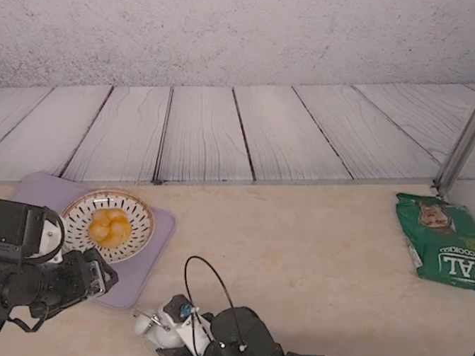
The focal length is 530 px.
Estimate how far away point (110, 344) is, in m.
0.98
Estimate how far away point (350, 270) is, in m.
1.08
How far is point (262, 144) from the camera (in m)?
1.19
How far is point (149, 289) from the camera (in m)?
1.06
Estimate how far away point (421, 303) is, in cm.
103.4
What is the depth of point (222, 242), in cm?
112.9
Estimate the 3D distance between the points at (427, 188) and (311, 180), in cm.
26.3
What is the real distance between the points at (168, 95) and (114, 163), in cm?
22.2
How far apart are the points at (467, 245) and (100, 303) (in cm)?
73.5
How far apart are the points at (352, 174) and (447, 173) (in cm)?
20.7
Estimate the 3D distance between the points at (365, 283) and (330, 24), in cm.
50.2
